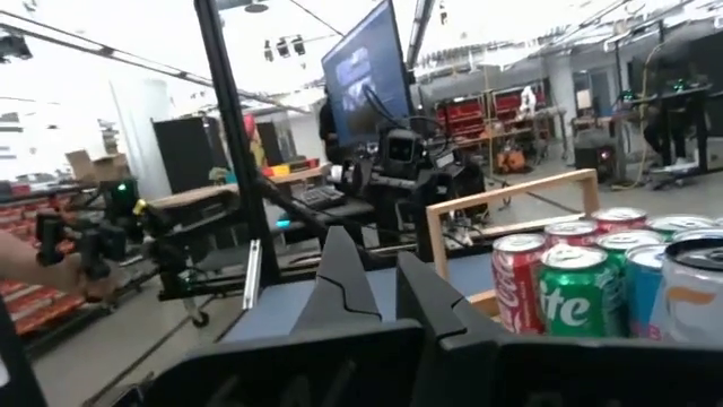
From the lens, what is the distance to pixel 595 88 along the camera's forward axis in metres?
4.887

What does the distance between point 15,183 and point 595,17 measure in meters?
7.005

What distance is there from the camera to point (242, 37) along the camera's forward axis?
4865mm

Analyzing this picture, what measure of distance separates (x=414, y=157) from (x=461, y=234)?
317mm

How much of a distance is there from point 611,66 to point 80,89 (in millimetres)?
6572

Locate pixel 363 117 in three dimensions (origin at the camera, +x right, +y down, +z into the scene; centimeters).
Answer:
(-2.0, -44.8, 184.8)

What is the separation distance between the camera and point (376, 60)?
1.582 m

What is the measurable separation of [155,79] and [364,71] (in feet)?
14.595

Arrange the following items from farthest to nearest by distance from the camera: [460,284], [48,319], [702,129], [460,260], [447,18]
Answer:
[447,18] > [702,129] > [48,319] > [460,260] > [460,284]

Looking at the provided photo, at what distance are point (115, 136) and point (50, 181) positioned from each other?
978 mm

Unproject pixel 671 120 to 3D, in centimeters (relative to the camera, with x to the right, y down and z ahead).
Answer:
(357.7, -100.4, 424.4)

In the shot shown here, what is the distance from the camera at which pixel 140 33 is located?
14.870ft

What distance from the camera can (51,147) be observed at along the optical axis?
3.778 m

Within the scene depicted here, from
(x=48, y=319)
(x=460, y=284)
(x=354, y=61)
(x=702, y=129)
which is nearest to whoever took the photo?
(x=460, y=284)

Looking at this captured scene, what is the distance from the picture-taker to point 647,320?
11.22 inches

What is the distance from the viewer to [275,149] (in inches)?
193.81

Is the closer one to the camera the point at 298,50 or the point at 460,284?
the point at 460,284

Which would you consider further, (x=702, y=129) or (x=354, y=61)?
(x=702, y=129)

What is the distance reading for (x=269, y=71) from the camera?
196.45 inches

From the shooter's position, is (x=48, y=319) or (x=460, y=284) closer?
(x=460, y=284)

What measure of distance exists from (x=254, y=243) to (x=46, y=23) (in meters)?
4.905

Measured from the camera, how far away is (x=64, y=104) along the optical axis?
156.37 inches

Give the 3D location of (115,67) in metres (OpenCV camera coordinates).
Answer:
(-3.142, -1.729, 4.509)
